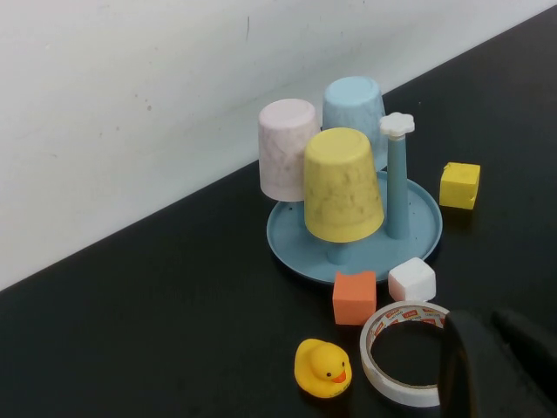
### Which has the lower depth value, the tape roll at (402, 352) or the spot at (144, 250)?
the tape roll at (402, 352)

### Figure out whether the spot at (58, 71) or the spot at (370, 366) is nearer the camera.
the spot at (370, 366)

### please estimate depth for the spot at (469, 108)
0.767 m

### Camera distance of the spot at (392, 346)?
0.461 m

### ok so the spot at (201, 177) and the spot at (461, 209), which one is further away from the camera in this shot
the spot at (201, 177)

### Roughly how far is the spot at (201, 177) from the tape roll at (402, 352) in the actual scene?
0.353 m

